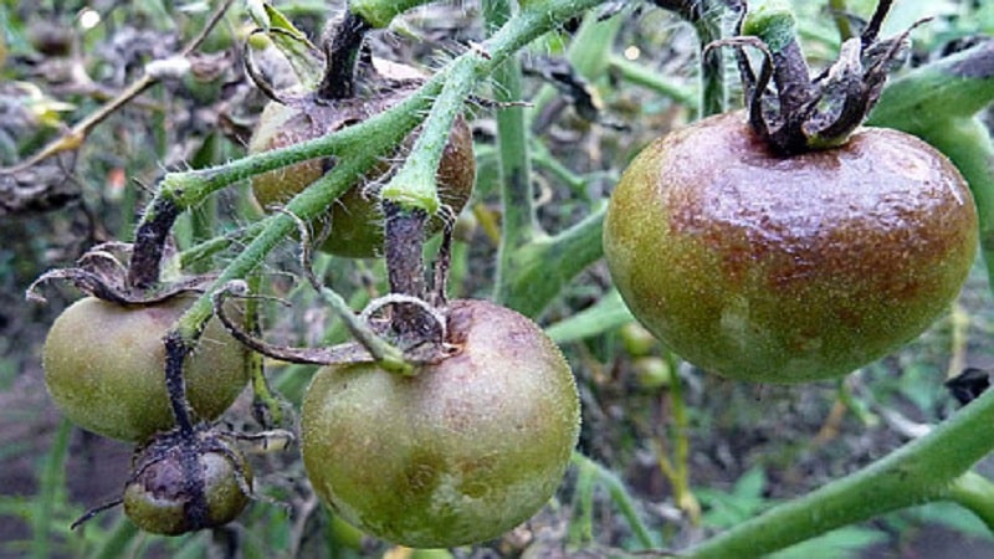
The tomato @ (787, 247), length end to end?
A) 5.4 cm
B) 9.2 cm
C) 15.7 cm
A
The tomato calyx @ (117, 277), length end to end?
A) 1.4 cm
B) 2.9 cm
B
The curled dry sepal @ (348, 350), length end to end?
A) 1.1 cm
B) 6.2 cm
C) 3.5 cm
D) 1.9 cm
C
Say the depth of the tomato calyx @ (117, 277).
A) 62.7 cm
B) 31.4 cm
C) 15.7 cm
B
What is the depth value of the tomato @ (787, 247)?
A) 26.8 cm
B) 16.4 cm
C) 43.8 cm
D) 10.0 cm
A
